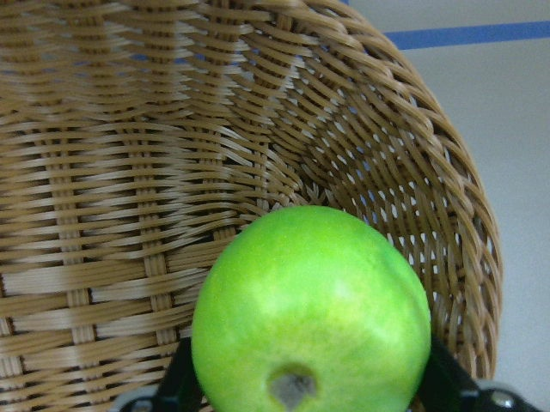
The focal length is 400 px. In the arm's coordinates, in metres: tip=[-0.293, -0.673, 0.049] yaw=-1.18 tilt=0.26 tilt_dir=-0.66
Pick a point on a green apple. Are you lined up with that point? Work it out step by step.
Green apple: pixel (312, 315)
Going straight down, the gripper lands at: (306, 350)
Error right in the picture ≈ -0.011 m
Error up in the picture ≈ 0.025 m
Picture right, in the arm's axes = (cos(yaw), sin(yaw)) = (cos(-1.18), sin(-1.18)) = (0.381, -0.925)
Picture up, in the arm's axes = (-sin(yaw), cos(yaw)) = (0.925, 0.381)
Move = error right · picture right + error up · picture up = -0.011 · (0.381, -0.925) + 0.025 · (0.925, 0.381) = (0.019, 0.020) m
Target = tip + move = (-0.293, -0.673) + (0.019, 0.020) = (-0.274, -0.653) m
Distance to move = √(0.019² + 0.020²) = 0.028 m
Lined up (within 0.02 m)? 0.028 ≥ 0.02, so no
